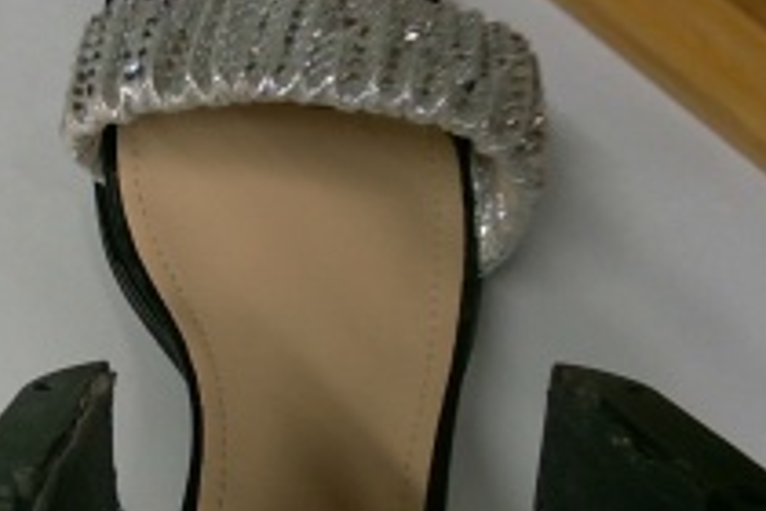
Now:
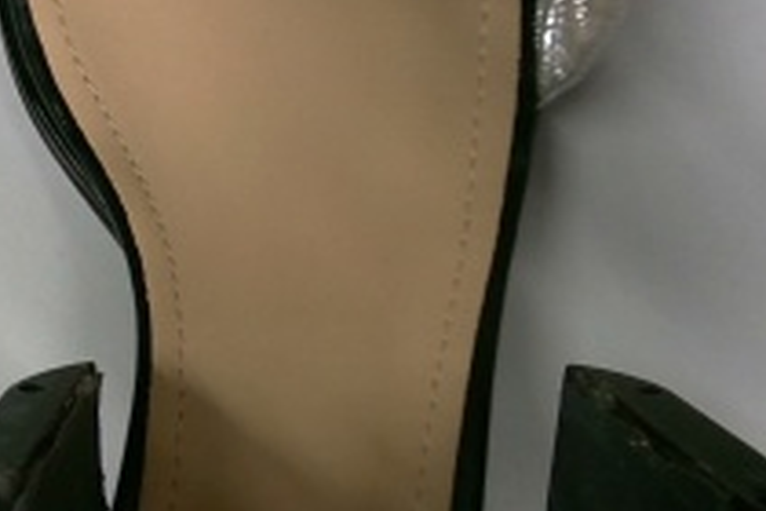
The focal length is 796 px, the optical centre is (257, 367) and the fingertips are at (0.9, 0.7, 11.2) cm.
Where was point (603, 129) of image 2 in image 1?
[531, 290]
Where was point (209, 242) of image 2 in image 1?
[241, 343]
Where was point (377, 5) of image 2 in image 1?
[364, 206]
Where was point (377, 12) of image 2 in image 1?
[364, 211]
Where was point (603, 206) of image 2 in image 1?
[536, 345]
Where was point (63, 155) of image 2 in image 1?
[140, 306]
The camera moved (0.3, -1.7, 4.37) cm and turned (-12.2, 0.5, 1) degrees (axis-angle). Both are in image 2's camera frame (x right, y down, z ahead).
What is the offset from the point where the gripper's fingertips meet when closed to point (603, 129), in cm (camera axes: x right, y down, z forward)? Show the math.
Same point in image 1: (531, 290)
Lens distortion: small
With the camera's turn undone = (531, 290) rotated by (12.2, -0.5, -1) degrees = (533, 108)
Shift in x = 533 - 603 = -70 px
Pixels from centre = 533 - 257 = 276 px
Depth = (focal length * move right - pixels from centre * move ahead) / shift = (796 * 0.3 - 276 * 4.37) / (-70) = (238.8 - 1206.12) / (-70) = -967.32 / (-70) = 13.8 cm
Right of the camera = (x - centre x) * depth / focal length = (603 - 257) * 13.8 / 796 = 6.0 cm
Down from the camera = (y - centre y) * depth / focal length = (129 - 367) * 13.8 / 796 = -4.1 cm
From the fingertips = (right, down, depth) - fingertips = (6.0, -4.1, 13.8) - (0.9, 0.7, 11.2) = (5.1, -4.8, 2.6) cm
Between the fingers? no
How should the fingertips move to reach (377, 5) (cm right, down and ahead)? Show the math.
Same point in image 1: (364, 206)
Lens distortion: small
With the camera's turn undone = (364, 206) rotated by (12.2, -0.5, -1) degrees = (360, 17)
Shift in x = 360 - 377 = -17 px
Pixels from centre = 360 - 257 = 103 px
Depth = (focal length * move right - pixels from centre * move ahead) / shift = (796 * 0.3 - 103 * 4.37) / (-17) = (238.8 - 450.11) / (-17) = -211.31 / (-17) = 12.4 cm
Right of the camera = (x - centre x) * depth / focal length = (377 - 257) * 12.4 / 796 = 1.9 cm
Down from the camera = (y - centre y) * depth / focal length = (5 - 367) * 12.4 / 796 = -5.6 cm
From the fingertips = (right, down, depth) - fingertips = (1.9, -5.6, 12.4) - (0.9, 0.7, 11.2) = (1.0, -6.3, 1.2) cm
Between the fingers? no
